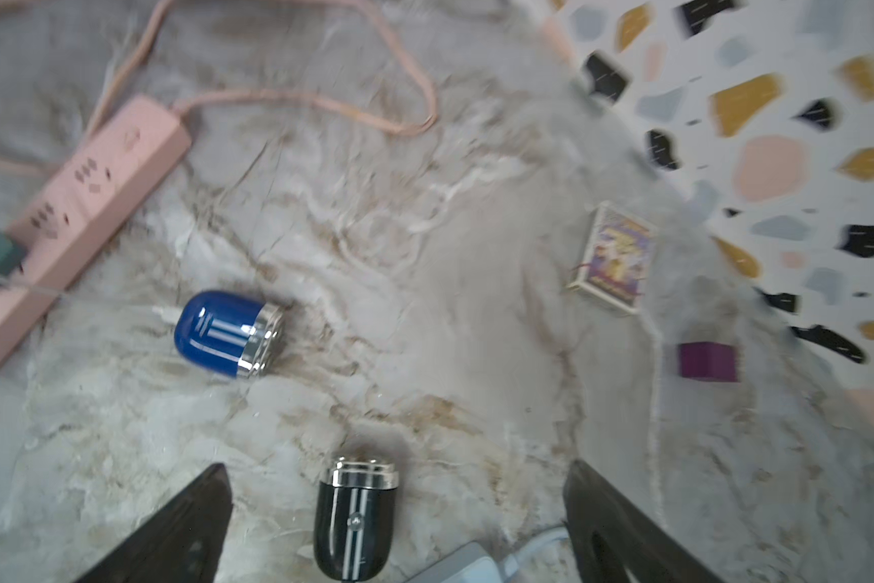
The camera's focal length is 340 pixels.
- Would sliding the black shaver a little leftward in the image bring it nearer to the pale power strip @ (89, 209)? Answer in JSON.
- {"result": "yes"}
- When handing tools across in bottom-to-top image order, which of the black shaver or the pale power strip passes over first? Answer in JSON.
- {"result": "the black shaver"}
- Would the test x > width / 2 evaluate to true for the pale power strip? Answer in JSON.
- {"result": "no"}
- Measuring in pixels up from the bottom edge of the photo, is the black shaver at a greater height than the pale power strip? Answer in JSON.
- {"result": "no"}
